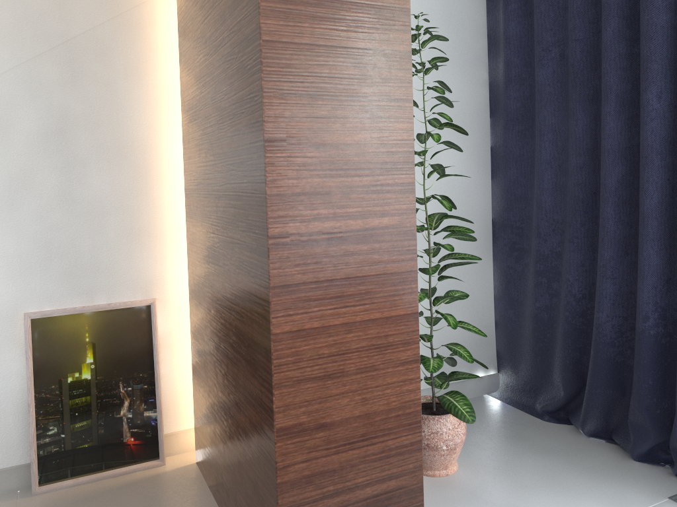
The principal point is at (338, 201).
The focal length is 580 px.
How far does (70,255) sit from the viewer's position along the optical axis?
2359 millimetres

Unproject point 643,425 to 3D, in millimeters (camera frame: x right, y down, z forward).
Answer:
(1226, 902, 2347)

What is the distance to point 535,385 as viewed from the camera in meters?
2.95

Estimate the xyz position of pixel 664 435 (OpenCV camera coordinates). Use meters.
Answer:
(1.29, 0.93, 2.31)

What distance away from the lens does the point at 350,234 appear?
63.2 inches

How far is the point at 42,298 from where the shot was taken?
232 cm

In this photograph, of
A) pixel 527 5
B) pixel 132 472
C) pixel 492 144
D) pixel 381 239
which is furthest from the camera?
pixel 492 144

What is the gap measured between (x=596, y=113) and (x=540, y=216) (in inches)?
21.3

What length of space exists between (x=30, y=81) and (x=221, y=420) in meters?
1.49

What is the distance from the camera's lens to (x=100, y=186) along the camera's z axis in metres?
2.40

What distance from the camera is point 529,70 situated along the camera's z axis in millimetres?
2899

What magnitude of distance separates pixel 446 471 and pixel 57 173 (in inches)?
76.6

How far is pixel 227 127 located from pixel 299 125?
1.18 feet

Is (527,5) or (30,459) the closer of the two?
(30,459)

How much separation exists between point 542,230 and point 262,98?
1.80 m

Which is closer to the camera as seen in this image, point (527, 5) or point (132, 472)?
point (132, 472)

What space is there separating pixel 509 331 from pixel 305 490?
5.94 ft

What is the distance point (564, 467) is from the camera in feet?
7.67

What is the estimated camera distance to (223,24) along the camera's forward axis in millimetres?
1786

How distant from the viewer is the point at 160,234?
251 cm

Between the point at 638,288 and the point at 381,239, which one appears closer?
the point at 381,239

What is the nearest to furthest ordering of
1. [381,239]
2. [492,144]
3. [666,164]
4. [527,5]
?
[381,239] → [666,164] → [527,5] → [492,144]

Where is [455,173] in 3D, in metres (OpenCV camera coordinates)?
(0.61, -0.15, 3.04)
